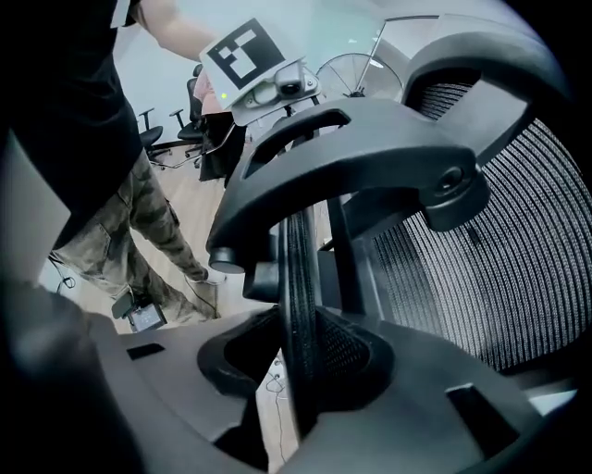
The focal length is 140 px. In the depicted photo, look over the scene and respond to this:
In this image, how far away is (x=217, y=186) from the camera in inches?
51.58

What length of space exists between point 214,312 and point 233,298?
16.9cm

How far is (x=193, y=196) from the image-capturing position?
3.903 feet

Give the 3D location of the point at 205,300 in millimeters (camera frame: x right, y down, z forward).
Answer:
(-647, 446, 836)

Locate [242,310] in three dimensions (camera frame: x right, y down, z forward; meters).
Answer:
(-0.379, 0.509, 0.870)

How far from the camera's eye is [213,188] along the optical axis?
1.289m

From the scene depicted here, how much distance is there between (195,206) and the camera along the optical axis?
1.146m

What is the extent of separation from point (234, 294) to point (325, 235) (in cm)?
92.6

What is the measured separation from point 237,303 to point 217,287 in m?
0.184

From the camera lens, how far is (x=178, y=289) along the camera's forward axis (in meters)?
0.815

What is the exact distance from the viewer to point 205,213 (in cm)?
114.2

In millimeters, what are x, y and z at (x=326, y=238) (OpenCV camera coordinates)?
(270, 10, 1304)

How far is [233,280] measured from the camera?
94.9 cm

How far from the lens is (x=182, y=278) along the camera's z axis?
859 millimetres

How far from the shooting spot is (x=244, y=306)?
2.898 ft
